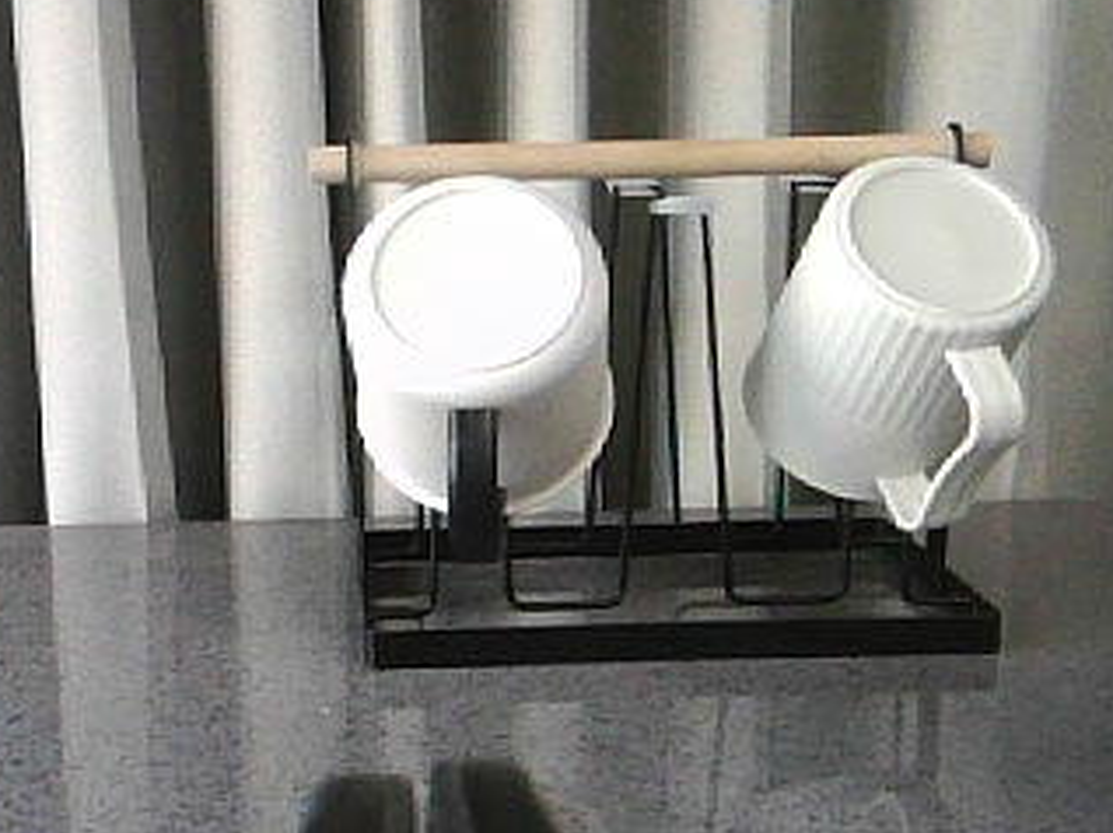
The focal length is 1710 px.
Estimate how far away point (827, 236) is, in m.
0.559
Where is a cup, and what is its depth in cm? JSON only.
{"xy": [883, 393], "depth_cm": 56.3}
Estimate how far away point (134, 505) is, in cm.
79.1
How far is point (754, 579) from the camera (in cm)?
67.0
